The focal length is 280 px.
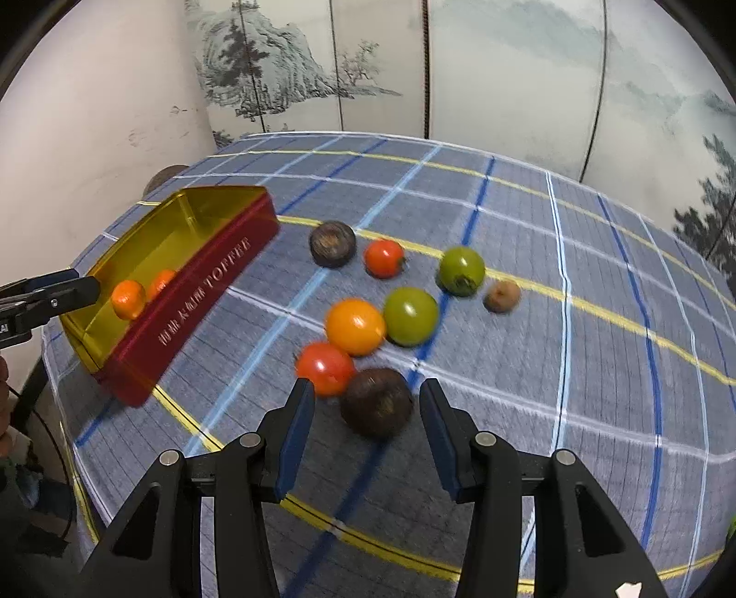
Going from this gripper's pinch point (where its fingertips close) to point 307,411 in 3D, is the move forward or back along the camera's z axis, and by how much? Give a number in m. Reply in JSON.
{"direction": "back", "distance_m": 0.029}

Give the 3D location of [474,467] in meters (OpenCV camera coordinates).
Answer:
(0.031, 0.044, 0.067)

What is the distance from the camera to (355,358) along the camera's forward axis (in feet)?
0.592

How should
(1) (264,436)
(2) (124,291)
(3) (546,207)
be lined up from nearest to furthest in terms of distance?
(1) (264,436)
(2) (124,291)
(3) (546,207)

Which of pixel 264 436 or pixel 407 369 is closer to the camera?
pixel 264 436

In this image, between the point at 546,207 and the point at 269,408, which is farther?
the point at 546,207

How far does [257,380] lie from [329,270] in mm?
111

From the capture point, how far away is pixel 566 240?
0.833 ft

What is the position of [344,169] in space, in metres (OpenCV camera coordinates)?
(-0.031, -0.215, 0.385)

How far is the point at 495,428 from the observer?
0.144m

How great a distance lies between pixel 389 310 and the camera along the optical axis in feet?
0.558

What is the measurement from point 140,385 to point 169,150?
5.926 ft

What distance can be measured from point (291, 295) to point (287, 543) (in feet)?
0.586

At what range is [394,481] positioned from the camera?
13.0 cm

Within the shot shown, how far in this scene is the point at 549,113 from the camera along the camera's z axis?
0.497 m

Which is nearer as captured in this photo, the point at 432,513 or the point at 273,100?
the point at 432,513

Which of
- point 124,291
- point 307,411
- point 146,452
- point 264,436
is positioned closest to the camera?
point 264,436

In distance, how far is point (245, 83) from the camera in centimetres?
100.2

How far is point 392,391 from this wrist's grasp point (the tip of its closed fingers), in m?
0.015

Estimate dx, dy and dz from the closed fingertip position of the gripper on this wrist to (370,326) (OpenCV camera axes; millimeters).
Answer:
(2, -28, 32)

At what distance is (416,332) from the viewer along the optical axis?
16.6 centimetres

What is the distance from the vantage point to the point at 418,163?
38.8 cm

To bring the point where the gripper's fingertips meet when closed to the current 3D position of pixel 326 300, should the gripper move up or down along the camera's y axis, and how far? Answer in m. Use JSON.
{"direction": "up", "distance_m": 0.045}

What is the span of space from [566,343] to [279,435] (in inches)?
8.00

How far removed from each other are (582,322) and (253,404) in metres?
0.257

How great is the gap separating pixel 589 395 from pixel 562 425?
36mm

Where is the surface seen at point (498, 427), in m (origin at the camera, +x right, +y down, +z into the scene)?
(0.079, 0.068, 0.144)
